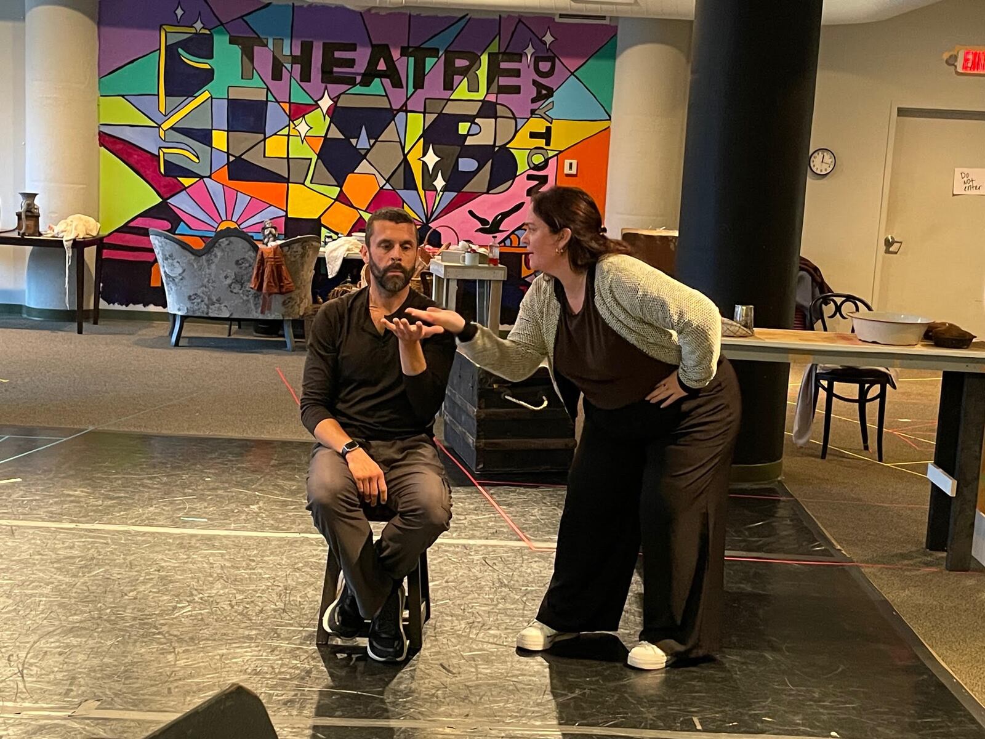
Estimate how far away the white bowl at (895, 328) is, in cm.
438.3
